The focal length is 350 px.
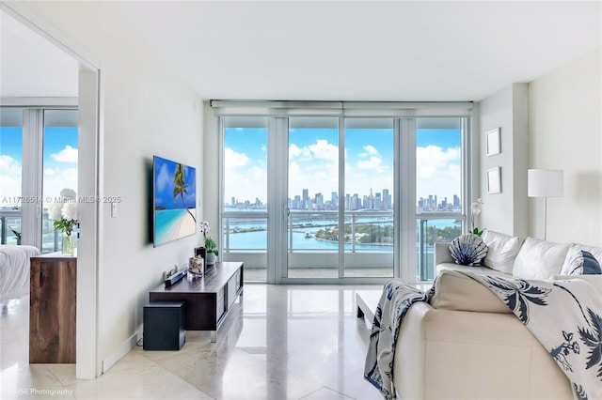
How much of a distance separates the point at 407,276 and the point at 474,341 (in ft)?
12.6

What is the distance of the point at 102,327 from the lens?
2373 millimetres

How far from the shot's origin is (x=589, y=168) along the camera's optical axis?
338 centimetres

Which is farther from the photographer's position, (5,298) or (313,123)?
(313,123)

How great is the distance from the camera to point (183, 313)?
286 cm

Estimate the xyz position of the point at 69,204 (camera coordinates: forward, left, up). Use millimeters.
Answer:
(2564, 1698, -31)

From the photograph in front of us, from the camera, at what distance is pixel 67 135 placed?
16.6ft

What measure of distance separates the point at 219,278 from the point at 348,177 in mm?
2567

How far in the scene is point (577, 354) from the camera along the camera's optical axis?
1.42 metres

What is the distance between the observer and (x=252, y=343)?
2.88m

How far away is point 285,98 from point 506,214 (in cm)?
328

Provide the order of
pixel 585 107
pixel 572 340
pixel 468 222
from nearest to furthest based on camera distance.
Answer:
pixel 572 340 → pixel 585 107 → pixel 468 222

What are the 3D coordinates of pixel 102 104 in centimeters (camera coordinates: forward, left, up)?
(238, 135, 65)

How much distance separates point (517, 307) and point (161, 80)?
3449 millimetres

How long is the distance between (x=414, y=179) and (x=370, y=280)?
1615 millimetres

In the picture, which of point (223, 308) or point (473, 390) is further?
point (223, 308)

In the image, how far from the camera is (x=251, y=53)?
3.39 meters

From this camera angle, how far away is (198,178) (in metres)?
4.86

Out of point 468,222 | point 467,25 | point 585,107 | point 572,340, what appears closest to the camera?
point 572,340

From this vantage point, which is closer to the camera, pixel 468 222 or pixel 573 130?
pixel 573 130

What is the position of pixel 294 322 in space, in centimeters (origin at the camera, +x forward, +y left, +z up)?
(339, 6, -119)

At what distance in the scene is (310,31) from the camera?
2936 mm

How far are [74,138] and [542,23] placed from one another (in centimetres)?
572
